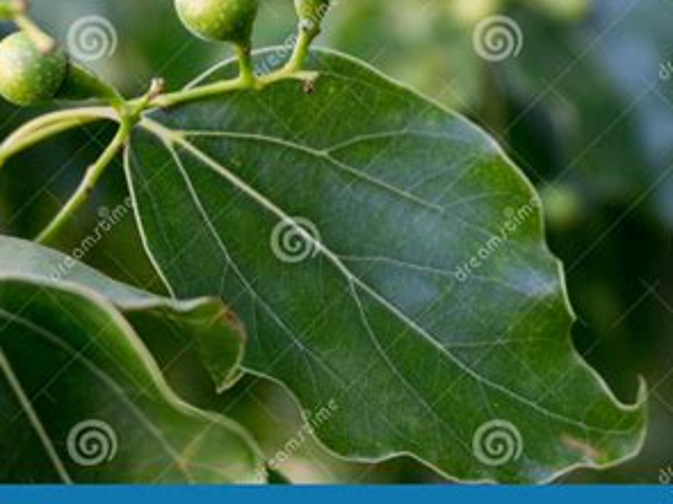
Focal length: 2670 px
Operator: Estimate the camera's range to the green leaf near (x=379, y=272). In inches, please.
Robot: About 11.6in.
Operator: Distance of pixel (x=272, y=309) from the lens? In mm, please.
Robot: About 293mm.
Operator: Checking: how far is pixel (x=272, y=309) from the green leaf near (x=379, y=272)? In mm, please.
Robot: About 13mm.
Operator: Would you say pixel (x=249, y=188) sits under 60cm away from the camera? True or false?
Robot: True.
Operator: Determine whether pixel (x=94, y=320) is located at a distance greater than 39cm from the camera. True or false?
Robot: False.
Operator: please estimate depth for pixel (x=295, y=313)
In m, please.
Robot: About 0.294m.
